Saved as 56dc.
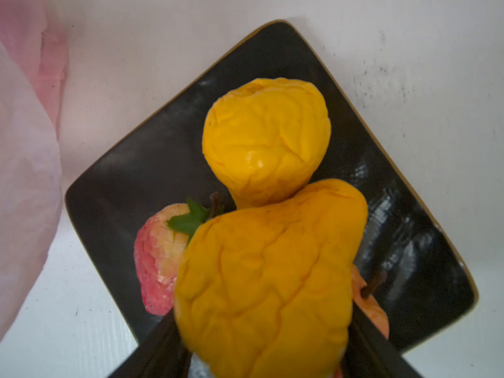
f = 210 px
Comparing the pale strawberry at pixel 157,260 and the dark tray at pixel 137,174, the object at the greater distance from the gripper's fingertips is the dark tray.
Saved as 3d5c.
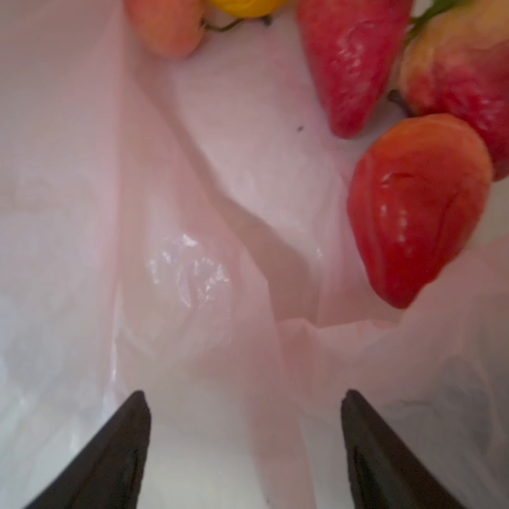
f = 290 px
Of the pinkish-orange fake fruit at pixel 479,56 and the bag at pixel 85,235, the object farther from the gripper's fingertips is the pinkish-orange fake fruit.
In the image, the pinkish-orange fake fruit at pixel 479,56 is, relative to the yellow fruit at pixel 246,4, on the right.
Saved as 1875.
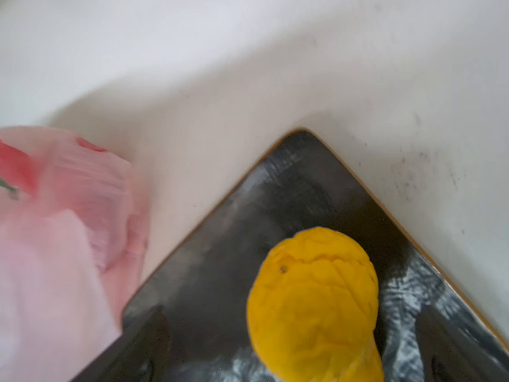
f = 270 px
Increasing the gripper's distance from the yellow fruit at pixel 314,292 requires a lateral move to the left.
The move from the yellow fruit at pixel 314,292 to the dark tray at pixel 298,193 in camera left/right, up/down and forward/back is 0.5cm to the left, 3.2cm up and 6.0cm forward.
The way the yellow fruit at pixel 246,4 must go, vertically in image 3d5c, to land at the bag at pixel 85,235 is down.
